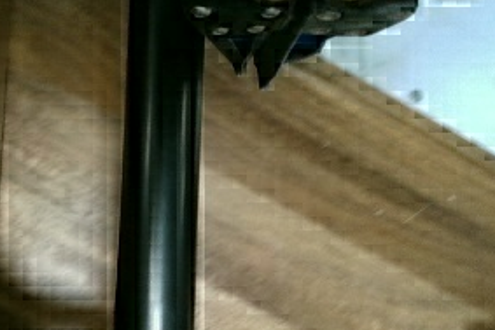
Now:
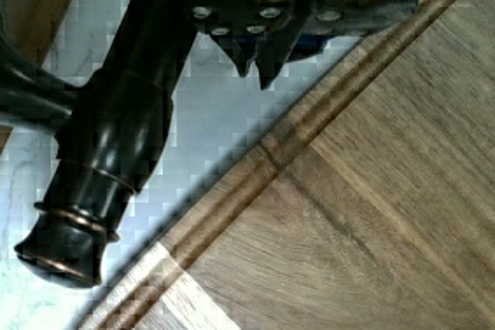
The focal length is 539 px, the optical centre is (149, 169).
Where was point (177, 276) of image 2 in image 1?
out of view
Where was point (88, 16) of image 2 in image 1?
out of view
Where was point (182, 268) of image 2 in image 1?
out of view
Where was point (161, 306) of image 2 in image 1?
out of view
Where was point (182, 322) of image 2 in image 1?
out of view
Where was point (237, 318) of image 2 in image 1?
out of view
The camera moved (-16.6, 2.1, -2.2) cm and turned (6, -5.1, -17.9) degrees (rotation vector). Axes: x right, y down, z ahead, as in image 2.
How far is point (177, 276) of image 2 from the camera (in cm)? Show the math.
Same point in image 1: out of view, so can't triangulate
Depth ~ 20.7 cm
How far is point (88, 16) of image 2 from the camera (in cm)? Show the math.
Same point in image 1: out of view, so can't triangulate
Depth ~ 22.5 cm
